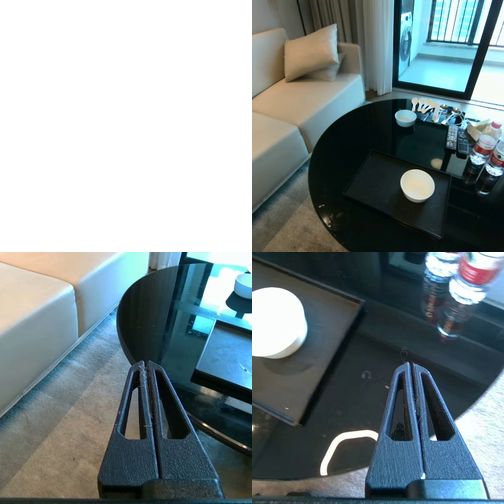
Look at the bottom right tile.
**distance camera the point at (311, 380)
(A) 0.399 m
(B) 0.659 m
(C) 0.241 m
(D) 0.146 m**
(A)

**Hey, which is nearer the camera, the deep round white bowl near (267, 322) or the point at (501, 441)?
(A) the deep round white bowl near (267, 322)
(B) the point at (501, 441)**
(A)

**camera to the point at (444, 331) distance pls
(A) 0.411 m
(B) 0.261 m
(C) 1.017 m
(D) 0.647 m**
(A)

